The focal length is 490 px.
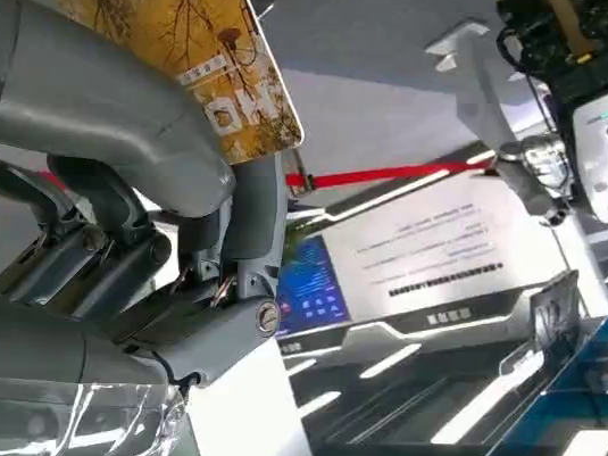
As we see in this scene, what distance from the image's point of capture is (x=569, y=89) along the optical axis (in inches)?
65.04

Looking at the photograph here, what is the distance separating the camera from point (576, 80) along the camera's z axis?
5.356ft

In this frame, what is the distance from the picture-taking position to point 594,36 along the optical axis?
1573 mm

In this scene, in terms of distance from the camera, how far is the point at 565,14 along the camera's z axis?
160.9 centimetres

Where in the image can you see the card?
(182, 25)
